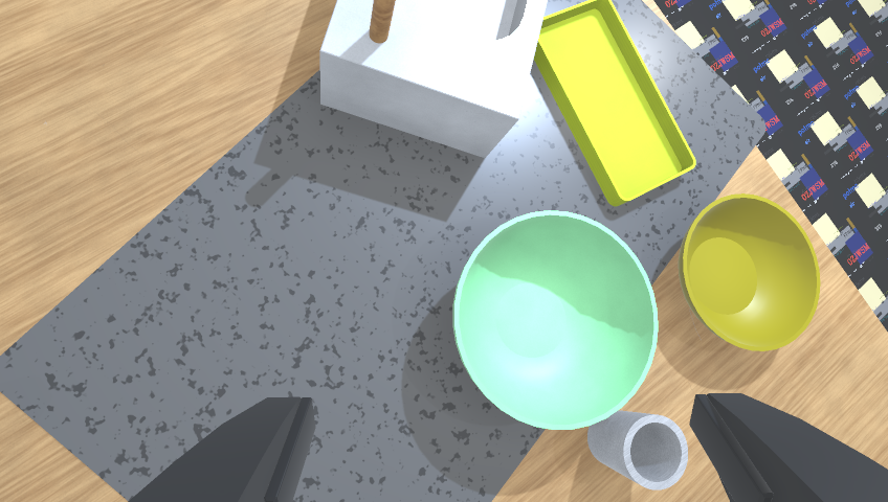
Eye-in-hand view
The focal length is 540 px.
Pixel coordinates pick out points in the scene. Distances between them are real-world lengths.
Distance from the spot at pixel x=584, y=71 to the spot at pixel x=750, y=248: 18.6 cm
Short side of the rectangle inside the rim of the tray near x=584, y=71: 6.8 cm
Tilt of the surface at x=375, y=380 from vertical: 90°
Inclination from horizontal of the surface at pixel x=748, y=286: 0°
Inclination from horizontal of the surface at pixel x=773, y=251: 47°
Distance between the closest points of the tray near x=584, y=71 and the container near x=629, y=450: 14.6 cm
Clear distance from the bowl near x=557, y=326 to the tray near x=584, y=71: 5.0 cm
